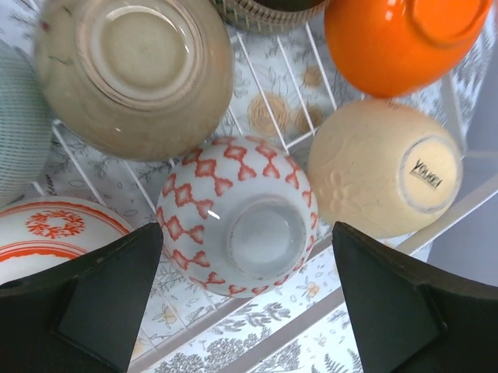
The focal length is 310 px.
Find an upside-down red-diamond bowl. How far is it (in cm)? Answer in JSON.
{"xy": [234, 218], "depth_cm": 16.5}
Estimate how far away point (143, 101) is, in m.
0.143
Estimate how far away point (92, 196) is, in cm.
23.4
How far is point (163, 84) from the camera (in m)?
0.141
